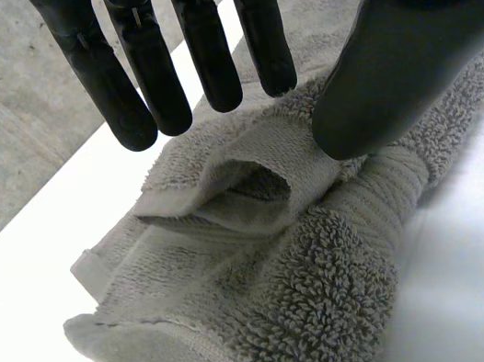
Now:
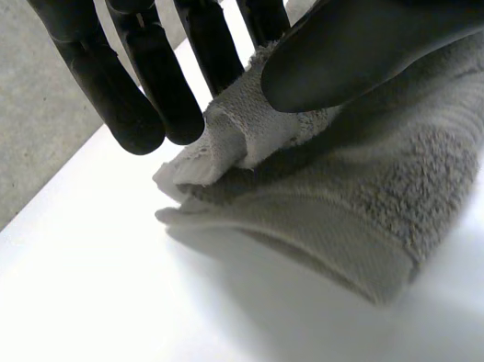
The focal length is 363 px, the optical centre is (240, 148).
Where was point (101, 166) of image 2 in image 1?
[30, 242]
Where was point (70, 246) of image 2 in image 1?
out of view
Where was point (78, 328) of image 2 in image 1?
out of view
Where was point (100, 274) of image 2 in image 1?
out of view
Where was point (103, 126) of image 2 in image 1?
[40, 191]
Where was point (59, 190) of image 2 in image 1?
out of view
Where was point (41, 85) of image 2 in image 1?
out of view
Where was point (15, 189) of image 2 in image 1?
out of view
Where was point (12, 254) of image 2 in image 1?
out of view
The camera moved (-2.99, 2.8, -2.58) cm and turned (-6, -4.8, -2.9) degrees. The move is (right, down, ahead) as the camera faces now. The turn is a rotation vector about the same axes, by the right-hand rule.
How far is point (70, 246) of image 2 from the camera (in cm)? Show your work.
Same point in image 1: out of view, so can't triangulate
Estimated depth ≈ 35.4 cm
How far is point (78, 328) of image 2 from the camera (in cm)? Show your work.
Same point in image 1: out of view, so can't triangulate
Estimated depth ≈ 26.2 cm
